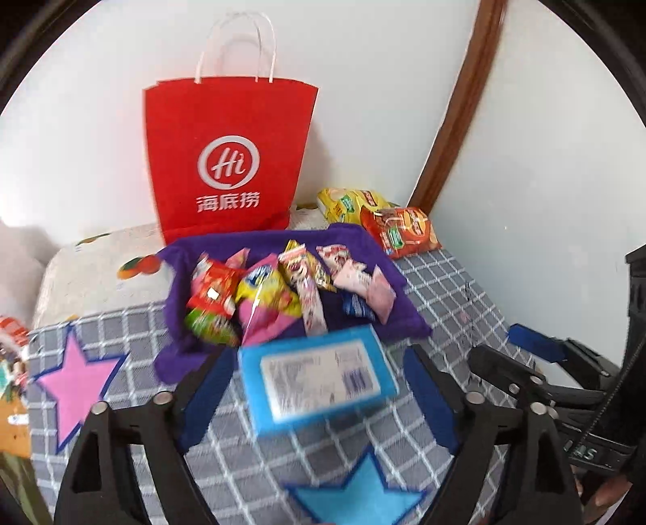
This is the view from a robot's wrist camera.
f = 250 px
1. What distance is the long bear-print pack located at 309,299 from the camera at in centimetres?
31.5
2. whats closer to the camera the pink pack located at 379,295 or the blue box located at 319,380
blue box
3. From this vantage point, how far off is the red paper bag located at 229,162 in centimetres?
29.3
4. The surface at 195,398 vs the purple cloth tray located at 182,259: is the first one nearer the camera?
Yes
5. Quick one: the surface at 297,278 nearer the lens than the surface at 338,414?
No
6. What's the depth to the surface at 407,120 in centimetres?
49.3
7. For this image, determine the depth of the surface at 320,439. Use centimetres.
23.5
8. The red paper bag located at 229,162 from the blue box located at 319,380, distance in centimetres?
29.1
